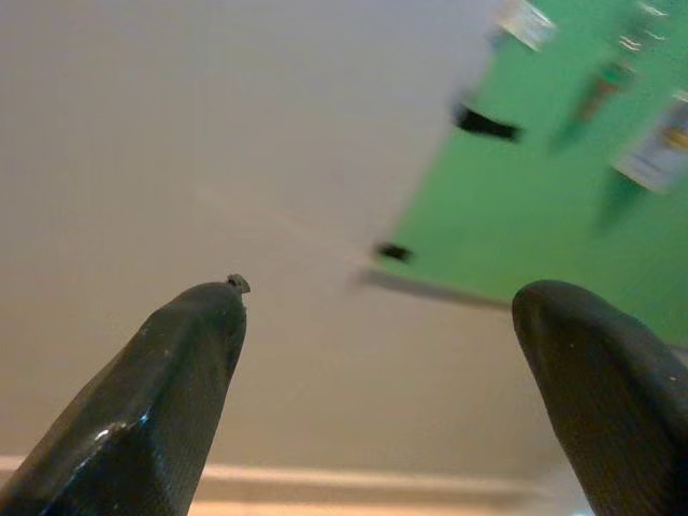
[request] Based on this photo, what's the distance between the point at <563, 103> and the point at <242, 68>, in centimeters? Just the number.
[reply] 29.6
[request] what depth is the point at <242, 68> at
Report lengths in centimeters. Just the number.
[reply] 35.6
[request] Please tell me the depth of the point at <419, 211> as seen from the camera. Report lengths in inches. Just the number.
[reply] 18.9
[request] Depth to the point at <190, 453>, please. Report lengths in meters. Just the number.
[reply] 0.071
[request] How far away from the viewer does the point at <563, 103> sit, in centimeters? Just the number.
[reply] 41.3
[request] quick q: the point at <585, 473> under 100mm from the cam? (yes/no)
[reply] yes
